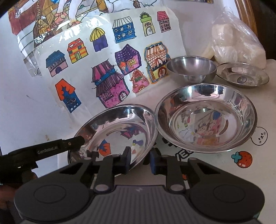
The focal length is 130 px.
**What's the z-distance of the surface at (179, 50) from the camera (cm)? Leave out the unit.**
31.5

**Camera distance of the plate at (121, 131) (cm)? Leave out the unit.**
20.3

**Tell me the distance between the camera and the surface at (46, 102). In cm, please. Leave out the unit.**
23.9

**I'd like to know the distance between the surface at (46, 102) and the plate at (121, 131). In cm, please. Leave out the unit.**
19.9

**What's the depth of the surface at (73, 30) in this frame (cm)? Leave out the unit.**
19.4

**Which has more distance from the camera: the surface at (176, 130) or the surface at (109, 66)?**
surface at (109, 66)

